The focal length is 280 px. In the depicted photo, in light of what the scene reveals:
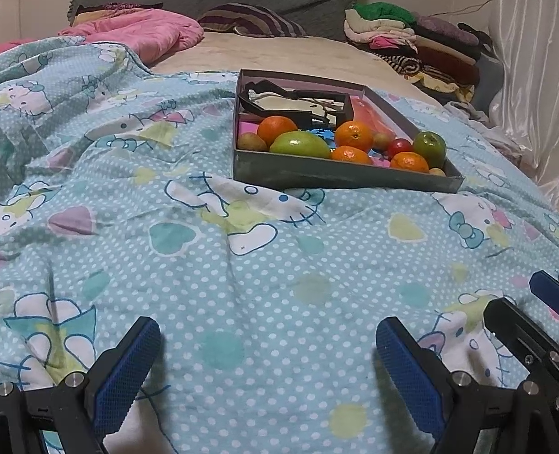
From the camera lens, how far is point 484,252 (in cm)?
20.1

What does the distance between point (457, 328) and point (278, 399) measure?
11.3 cm

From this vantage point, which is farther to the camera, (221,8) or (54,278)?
(221,8)

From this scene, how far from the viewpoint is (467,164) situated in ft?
1.083

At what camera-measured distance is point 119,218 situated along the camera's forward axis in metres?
0.168

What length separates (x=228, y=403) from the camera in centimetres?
10.0

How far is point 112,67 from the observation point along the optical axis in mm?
360

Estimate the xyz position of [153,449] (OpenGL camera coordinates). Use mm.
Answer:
(-52, -92, -80)

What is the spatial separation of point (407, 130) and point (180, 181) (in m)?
0.301

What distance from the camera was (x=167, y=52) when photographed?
719 millimetres

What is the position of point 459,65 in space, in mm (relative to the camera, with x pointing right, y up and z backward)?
(1166, 1058, -1309)

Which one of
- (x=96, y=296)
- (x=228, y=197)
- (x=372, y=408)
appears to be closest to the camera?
(x=372, y=408)

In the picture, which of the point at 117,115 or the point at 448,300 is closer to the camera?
the point at 448,300

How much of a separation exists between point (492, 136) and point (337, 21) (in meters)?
1.307

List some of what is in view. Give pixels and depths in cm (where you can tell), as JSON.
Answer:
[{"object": "blue cartoon-print quilt", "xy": [181, 241], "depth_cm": 15.5}, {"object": "small red fruit", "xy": [400, 146]}, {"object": "grey shallow box", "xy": [342, 178], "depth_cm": 22.2}, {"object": "green mango", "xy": [300, 144], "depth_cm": 21.5}]

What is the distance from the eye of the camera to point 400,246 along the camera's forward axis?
19.1 centimetres

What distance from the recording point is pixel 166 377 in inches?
3.93

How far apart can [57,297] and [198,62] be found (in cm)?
64.8
